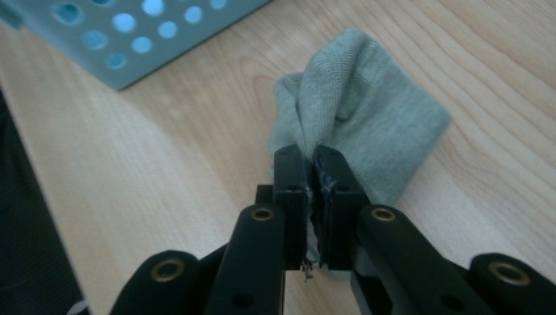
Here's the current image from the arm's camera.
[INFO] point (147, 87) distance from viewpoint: 15.9 centimetres
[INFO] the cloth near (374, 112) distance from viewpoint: 12.9 centimetres
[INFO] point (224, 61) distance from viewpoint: 16.1 centimetres
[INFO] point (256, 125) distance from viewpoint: 14.8 centimetres
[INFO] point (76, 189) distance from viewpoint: 14.5 centimetres
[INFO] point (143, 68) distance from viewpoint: 15.4 centimetres
